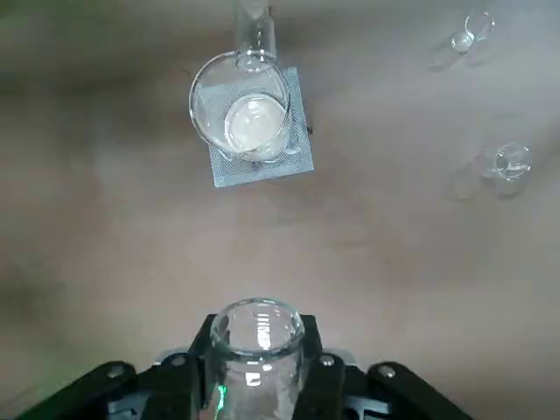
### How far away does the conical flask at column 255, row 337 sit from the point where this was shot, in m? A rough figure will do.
0.14 m.

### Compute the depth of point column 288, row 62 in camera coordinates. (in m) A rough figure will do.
0.53 m.

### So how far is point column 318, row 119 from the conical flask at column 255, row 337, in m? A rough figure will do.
0.45 m.

